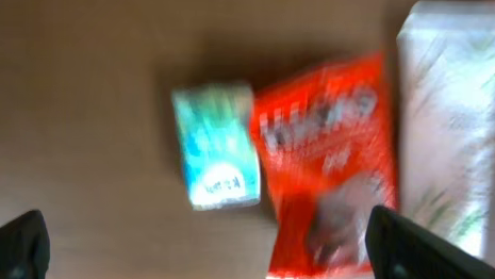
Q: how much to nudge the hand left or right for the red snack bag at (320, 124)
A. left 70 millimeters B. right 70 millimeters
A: B
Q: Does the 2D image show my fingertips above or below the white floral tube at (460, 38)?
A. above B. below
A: B
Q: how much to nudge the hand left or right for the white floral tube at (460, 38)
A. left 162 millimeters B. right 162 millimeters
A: B
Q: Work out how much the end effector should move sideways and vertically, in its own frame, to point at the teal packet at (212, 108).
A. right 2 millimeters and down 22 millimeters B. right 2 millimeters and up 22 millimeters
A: A
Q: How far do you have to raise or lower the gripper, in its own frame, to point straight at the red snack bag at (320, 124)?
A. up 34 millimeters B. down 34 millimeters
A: B
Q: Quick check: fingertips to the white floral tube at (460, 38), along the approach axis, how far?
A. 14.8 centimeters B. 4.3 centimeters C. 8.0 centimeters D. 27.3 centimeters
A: A
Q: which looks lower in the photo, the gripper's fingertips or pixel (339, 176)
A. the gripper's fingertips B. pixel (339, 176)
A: A
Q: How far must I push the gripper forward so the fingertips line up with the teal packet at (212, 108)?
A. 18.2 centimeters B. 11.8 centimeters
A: B
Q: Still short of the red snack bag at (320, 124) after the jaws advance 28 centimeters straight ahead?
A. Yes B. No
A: B
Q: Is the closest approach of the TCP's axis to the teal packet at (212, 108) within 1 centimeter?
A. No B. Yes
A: A
